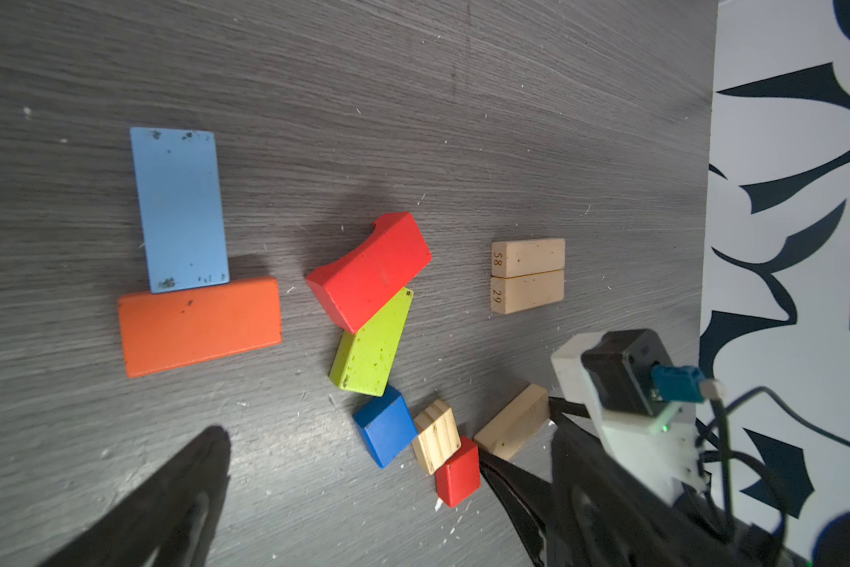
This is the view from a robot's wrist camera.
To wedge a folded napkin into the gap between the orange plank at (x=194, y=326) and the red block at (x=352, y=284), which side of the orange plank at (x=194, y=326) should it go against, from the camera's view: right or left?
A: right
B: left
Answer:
A
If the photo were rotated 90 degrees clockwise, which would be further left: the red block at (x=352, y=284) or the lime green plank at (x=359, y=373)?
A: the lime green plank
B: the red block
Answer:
A
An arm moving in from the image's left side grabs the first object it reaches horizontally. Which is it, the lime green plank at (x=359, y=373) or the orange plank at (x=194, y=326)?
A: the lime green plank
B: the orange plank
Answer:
B
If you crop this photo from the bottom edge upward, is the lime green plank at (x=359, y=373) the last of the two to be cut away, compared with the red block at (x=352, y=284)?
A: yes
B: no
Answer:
B
